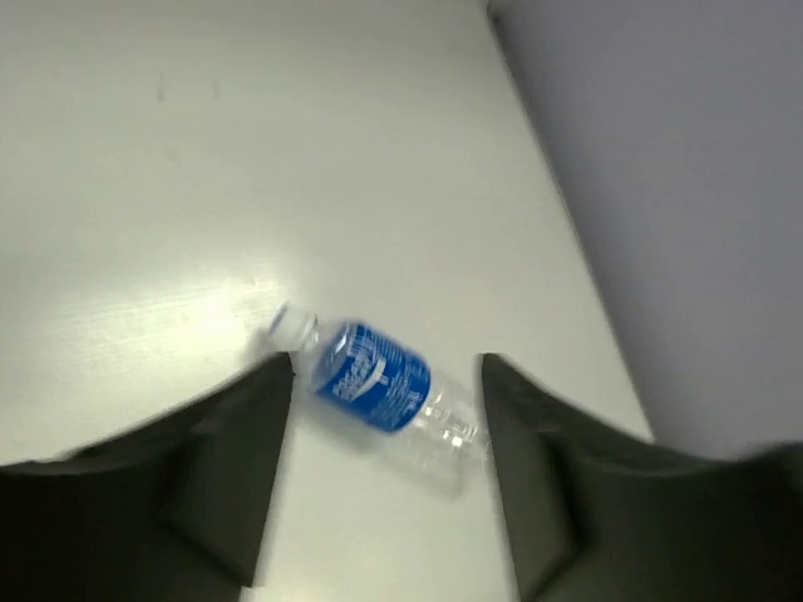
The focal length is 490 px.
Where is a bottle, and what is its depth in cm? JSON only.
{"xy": [346, 363], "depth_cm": 32.6}
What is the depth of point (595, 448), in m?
0.07
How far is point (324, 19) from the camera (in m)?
0.48
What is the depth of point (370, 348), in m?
0.34
